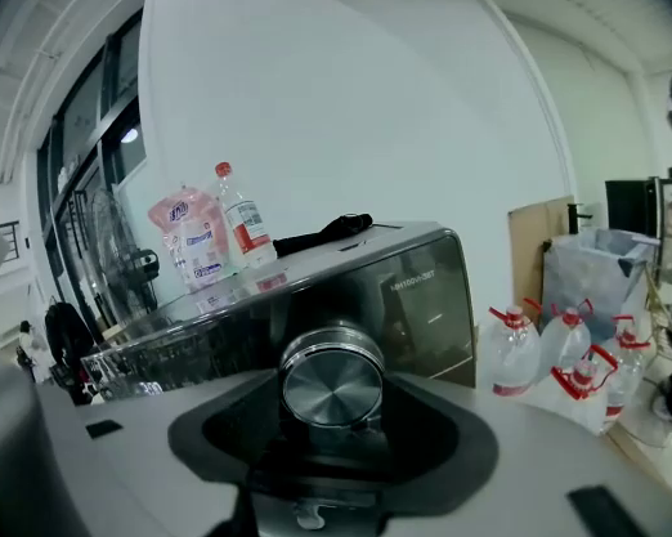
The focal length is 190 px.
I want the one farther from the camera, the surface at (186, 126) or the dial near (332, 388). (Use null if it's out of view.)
Given the surface at (186, 126) and the dial near (332, 388), the farther one from the lens is the surface at (186, 126).
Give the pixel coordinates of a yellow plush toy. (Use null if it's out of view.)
null
